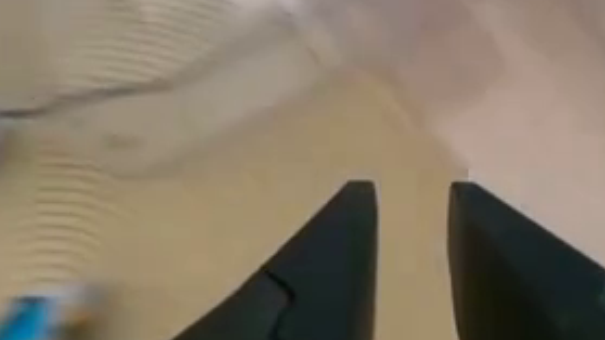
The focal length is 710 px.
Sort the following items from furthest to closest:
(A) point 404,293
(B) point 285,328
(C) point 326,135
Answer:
(C) point 326,135, (A) point 404,293, (B) point 285,328

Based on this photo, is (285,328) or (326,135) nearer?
(285,328)

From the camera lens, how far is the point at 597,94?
302 mm

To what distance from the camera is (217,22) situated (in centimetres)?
32.8

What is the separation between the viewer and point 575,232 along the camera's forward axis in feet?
0.934

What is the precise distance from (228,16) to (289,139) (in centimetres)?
6.9

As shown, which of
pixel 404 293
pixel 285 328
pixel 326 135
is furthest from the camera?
pixel 326 135

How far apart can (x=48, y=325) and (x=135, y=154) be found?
80 mm

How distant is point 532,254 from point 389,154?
22.2 centimetres

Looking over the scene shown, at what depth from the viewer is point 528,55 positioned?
31.0 cm

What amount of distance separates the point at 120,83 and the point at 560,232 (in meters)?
0.203

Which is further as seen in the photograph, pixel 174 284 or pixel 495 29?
pixel 495 29

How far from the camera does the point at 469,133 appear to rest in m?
0.301

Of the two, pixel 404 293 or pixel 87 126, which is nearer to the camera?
pixel 404 293

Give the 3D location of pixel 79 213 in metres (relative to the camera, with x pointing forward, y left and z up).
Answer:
(0.304, 0.094, -0.018)

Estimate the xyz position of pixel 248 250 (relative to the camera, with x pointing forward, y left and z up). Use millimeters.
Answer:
(293, 22, -32)

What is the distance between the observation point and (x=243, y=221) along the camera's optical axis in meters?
0.297

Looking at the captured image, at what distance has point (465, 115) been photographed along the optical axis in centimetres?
30.4

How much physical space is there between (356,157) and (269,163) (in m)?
0.037

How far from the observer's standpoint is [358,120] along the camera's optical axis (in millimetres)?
307

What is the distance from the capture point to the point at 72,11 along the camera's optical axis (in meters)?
0.336

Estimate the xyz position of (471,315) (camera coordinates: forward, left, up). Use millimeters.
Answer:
(100, -24, -20)

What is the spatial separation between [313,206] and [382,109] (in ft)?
0.175
